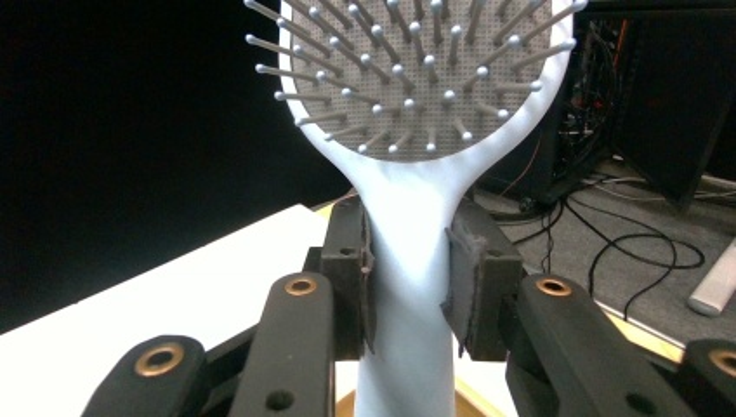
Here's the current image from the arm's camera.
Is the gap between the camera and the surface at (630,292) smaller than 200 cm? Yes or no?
Yes
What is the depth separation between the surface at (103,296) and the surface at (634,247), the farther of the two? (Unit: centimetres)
95.1
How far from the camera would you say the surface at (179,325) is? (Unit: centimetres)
31.9
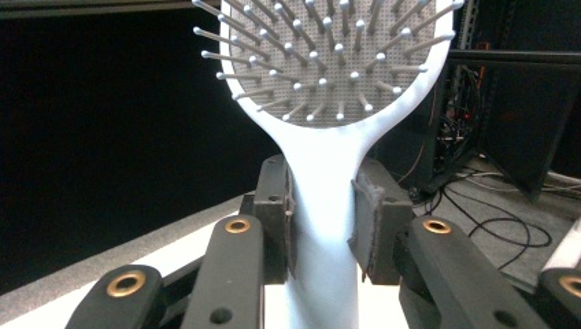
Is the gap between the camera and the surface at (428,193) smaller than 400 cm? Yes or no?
Yes
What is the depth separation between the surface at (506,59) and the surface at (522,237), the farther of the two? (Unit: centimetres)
51.3
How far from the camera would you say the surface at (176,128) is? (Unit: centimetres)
105.4
